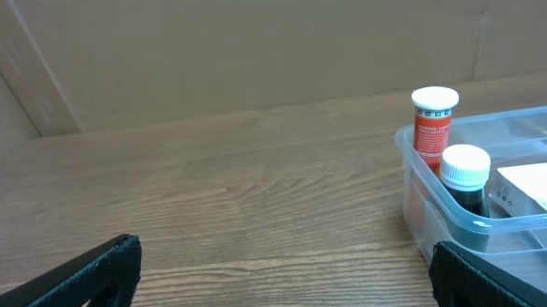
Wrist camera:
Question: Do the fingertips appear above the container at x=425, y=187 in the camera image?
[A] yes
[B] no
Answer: B

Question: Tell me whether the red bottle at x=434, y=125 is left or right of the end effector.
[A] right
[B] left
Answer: A

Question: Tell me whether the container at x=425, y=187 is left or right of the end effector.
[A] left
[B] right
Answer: B

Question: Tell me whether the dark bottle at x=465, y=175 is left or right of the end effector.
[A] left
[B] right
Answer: B

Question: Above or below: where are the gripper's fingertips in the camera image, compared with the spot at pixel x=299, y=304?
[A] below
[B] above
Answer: B

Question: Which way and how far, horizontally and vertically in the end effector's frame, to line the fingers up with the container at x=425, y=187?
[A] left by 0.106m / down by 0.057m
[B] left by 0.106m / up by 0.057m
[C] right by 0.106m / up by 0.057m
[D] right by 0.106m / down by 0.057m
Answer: D

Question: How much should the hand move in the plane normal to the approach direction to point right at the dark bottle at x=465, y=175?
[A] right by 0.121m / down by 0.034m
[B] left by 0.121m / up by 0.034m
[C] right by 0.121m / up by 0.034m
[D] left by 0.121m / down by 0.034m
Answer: A

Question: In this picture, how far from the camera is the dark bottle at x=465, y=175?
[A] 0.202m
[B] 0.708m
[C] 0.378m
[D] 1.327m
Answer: A

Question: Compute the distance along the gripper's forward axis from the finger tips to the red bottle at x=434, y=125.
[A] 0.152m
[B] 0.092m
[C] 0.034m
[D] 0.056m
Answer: A

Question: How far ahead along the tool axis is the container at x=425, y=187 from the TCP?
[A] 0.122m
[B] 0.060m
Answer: A

